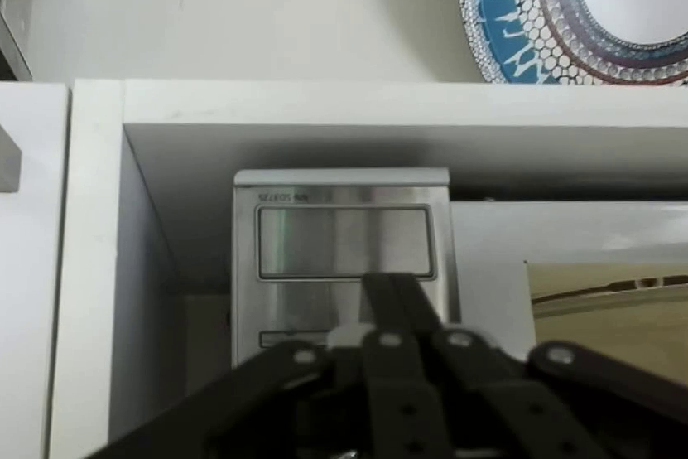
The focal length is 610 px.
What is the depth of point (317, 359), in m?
0.119
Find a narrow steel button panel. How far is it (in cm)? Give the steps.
Position in the image: (340, 243)
Edges: (232, 267), (447, 265)
Size in pixels = sqrt((447 - 232)^2 + (267 - 265)^2) = 215 px
True size ≈ 8.2 cm
Distance = focal length * true size / size in pixels = 610 * 8.2 / 215 = 23.3 cm
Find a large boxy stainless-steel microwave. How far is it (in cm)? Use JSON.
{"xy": [491, 251], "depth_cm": 27.2}
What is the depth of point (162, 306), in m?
0.373
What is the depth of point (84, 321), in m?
0.211
